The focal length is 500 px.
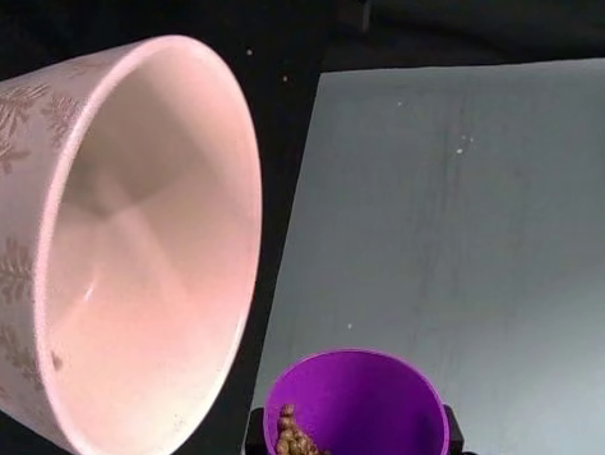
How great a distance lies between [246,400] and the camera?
18.21 inches

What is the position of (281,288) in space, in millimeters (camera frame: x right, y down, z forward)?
(-34, 100, 829)

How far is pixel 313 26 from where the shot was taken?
0.541 meters

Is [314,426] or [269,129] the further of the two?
[269,129]

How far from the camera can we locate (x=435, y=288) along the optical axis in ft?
2.547

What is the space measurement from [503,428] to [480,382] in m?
0.068

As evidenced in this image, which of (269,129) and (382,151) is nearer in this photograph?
(269,129)

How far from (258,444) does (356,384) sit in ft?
0.123

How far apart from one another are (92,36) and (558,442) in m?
0.732

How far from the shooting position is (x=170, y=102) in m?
0.186

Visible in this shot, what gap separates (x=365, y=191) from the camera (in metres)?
0.858

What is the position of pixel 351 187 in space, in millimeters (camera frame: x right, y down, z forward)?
(85, -69, 866)

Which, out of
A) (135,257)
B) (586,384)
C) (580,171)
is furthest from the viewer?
(580,171)

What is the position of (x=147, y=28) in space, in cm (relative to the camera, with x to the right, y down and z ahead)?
(-8.3, -10.6, 27.2)

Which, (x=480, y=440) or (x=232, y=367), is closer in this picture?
(x=232, y=367)

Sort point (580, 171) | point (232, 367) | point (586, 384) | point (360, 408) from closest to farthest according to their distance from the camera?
point (360, 408) → point (232, 367) → point (586, 384) → point (580, 171)

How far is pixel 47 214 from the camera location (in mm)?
105

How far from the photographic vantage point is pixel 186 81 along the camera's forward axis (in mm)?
172

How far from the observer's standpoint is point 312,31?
538 mm

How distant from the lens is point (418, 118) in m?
0.887

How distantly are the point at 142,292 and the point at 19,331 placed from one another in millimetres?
114

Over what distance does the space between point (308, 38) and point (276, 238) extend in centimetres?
21.2

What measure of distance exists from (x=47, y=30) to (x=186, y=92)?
7.9 centimetres
